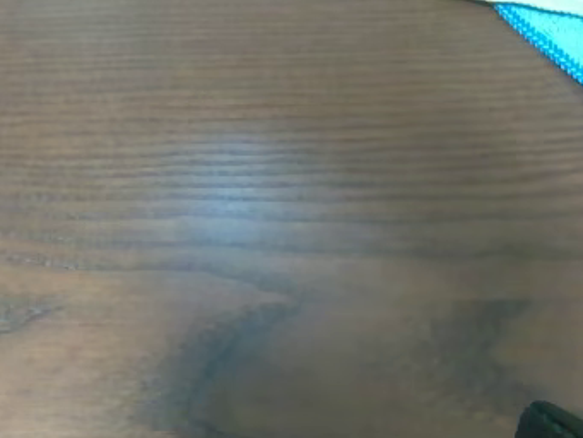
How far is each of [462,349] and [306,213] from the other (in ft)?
0.228

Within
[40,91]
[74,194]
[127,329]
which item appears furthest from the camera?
[40,91]

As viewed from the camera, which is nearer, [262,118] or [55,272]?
[55,272]

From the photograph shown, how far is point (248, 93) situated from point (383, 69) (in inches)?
2.27

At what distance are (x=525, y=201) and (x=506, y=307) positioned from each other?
0.044 meters

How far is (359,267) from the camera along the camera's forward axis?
194mm

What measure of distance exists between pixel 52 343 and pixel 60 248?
0.111 ft

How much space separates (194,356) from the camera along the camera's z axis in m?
0.175

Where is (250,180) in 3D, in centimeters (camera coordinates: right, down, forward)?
(-1.6, -1.4, 20.7)

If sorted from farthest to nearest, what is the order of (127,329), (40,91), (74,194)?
1. (40,91)
2. (74,194)
3. (127,329)

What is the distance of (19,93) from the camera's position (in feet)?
0.715

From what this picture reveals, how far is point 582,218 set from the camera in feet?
0.692

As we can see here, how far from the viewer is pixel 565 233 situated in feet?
0.680

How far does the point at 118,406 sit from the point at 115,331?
24 millimetres

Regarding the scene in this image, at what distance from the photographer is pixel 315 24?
9.71 inches

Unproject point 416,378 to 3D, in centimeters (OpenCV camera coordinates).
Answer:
(3.9, 5.1, 17.8)

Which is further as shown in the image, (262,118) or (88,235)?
(262,118)

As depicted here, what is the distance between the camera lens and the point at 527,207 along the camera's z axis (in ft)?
0.693

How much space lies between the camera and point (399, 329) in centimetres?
18.5

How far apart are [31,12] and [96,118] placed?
0.224 feet

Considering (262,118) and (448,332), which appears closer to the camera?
(448,332)

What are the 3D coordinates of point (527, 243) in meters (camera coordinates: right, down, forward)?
(0.083, 0.009, 0.204)

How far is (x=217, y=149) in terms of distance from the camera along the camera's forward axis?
0.698ft
